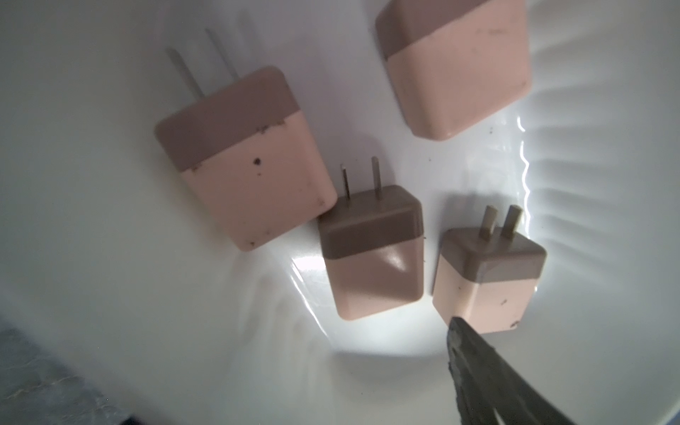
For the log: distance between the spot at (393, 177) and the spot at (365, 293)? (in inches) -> 2.0
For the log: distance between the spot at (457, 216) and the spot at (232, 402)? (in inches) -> 4.9
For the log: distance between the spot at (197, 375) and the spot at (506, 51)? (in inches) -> 5.2
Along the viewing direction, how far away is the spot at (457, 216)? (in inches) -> 4.9
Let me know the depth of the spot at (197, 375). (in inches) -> 2.7
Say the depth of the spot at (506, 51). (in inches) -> 3.0
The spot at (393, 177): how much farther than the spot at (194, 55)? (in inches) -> 1.2
